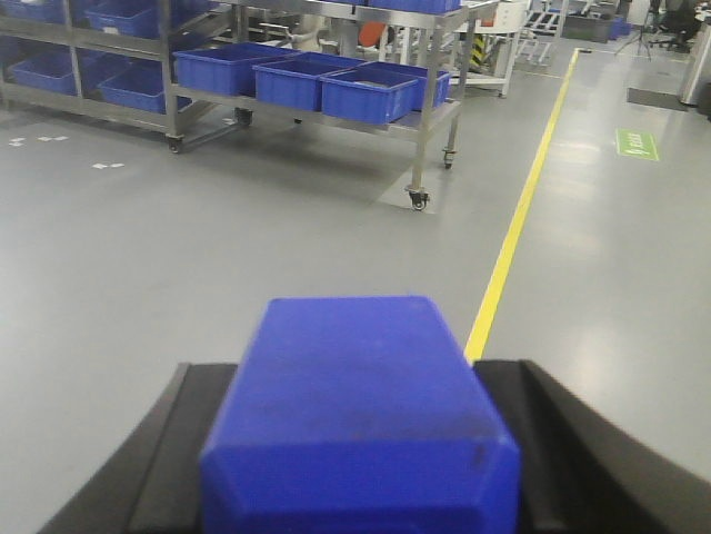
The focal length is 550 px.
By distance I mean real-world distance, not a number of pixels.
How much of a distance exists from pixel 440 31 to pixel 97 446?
1923 mm

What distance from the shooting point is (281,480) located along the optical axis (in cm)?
7.0

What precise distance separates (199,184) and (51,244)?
0.772 meters

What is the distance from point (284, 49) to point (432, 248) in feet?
5.245

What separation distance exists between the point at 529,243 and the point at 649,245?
0.547 meters

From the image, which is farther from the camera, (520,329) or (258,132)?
(258,132)

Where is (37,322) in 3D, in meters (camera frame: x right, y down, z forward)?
(-0.981, 0.226, 1.678)

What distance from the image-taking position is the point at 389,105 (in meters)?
2.429

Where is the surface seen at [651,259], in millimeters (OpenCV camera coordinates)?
(1211, 49, 2292)

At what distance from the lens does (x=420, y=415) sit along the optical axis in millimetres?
78

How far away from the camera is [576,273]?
2.151 metres

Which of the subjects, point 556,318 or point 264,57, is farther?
point 264,57

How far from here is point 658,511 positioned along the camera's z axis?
0.065 meters

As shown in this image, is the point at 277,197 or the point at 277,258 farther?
the point at 277,197

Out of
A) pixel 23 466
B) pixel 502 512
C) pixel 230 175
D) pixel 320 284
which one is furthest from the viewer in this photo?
pixel 230 175

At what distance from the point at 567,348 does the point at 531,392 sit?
1755 mm

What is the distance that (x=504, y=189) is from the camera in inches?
113.13

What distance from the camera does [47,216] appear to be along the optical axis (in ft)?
7.508

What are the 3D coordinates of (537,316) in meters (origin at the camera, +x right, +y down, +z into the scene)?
(0.603, 0.232, 1.863)

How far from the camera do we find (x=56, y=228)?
2201 mm

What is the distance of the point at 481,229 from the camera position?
2.436 meters

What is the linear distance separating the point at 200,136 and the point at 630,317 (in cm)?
235.4

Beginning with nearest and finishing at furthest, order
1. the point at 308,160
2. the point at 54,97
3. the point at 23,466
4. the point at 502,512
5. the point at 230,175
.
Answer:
1. the point at 502,512
2. the point at 23,466
3. the point at 230,175
4. the point at 308,160
5. the point at 54,97
